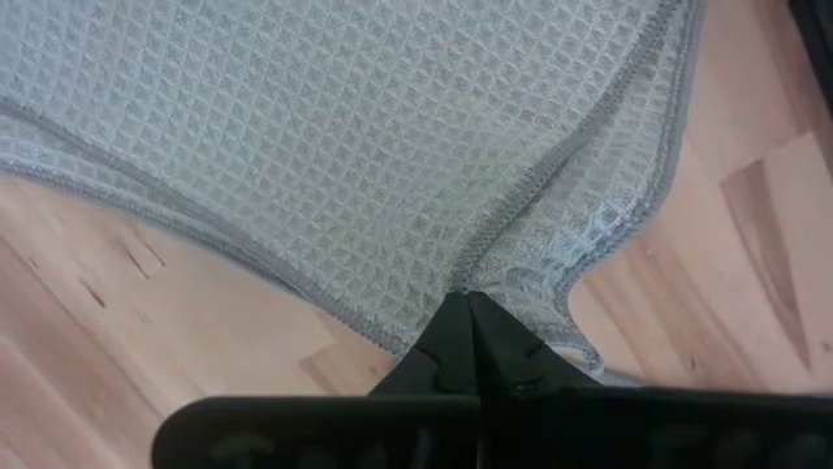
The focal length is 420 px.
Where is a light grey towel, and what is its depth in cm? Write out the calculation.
Location: (409, 150)
Edge pixels: (54, 184), (667, 184)
Span in the image = 667 − 54 = 613 px
Actual span ≈ 25.6 cm
Distance = focal length × actual span ÷ span in the image = 420 × 25.6 ÷ 613 = 17.5 cm
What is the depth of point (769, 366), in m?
0.20
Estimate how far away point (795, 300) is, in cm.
18.8
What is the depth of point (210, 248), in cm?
18.3
